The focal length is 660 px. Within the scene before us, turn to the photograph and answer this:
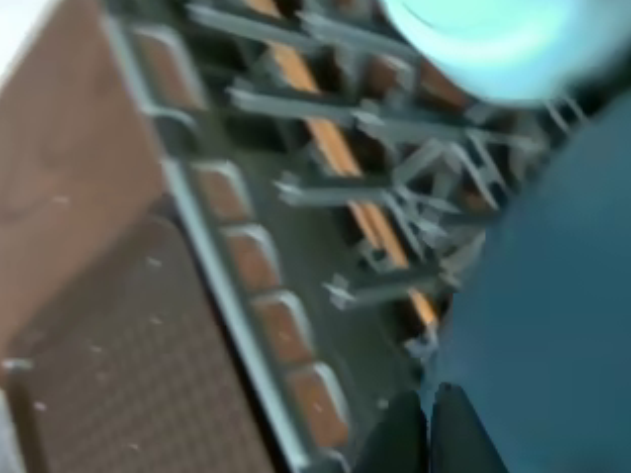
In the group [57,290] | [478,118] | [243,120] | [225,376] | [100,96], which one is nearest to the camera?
[478,118]

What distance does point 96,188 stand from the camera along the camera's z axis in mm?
563

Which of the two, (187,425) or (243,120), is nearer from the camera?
(243,120)

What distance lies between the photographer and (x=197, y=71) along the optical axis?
1.253 feet

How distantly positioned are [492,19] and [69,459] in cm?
54.2

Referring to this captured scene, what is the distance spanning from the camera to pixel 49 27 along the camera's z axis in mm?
595

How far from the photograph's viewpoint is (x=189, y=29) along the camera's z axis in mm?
397

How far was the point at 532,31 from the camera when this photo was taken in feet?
0.692

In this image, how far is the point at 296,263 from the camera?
344 millimetres

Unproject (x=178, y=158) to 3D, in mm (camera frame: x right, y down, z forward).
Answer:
(-66, -39, 339)

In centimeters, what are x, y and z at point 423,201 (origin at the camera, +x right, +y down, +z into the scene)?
(5.6, -1.8, 33.4)

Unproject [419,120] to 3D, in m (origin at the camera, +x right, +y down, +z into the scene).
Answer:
(0.052, -0.058, 0.321)

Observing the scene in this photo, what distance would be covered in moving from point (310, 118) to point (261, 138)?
4.4 cm

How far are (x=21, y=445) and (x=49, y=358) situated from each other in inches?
3.95

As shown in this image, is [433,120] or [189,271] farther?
[189,271]

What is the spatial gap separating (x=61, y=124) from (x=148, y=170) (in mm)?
128

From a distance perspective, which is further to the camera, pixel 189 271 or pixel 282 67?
pixel 189 271

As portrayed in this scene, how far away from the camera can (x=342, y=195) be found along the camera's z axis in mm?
335

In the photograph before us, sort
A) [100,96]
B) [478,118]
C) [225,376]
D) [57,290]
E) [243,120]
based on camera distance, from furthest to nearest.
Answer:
1. [57,290]
2. [100,96]
3. [225,376]
4. [243,120]
5. [478,118]

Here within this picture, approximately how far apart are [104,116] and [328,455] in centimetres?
36.3

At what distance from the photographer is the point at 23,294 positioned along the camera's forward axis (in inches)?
25.61

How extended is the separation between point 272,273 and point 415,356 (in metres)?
0.088

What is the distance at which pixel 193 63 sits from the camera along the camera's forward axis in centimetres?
38.3
